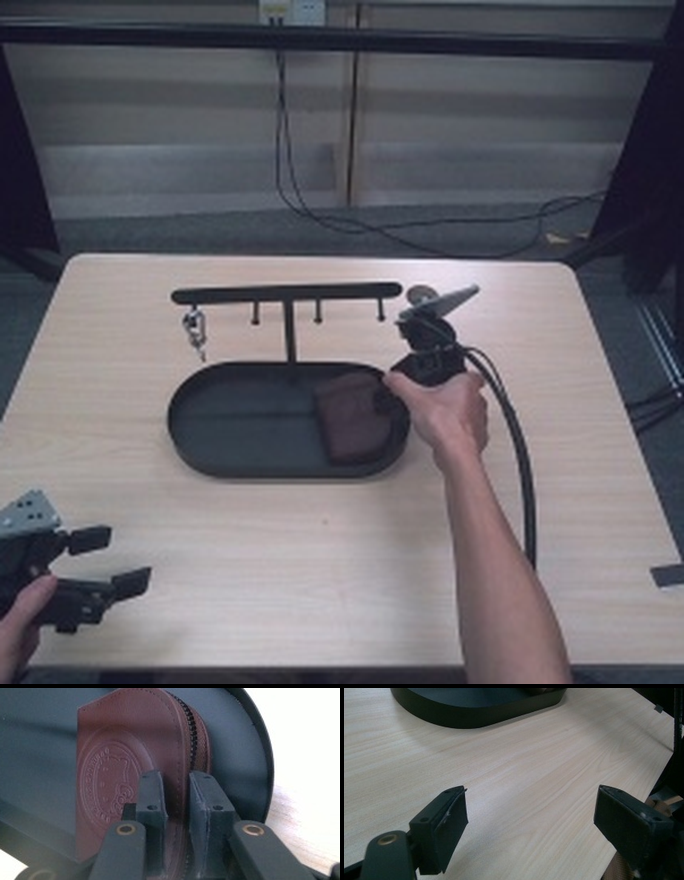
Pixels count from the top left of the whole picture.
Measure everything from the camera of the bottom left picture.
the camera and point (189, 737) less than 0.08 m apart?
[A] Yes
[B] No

B

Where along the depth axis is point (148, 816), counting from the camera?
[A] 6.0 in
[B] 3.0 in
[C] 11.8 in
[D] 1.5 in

B

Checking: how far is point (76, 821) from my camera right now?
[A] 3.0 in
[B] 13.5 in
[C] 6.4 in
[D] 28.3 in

C

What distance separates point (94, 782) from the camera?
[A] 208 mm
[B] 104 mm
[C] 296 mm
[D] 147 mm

D

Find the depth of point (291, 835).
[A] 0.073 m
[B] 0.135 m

B

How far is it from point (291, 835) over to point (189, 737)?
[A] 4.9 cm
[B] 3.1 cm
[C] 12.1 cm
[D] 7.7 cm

D

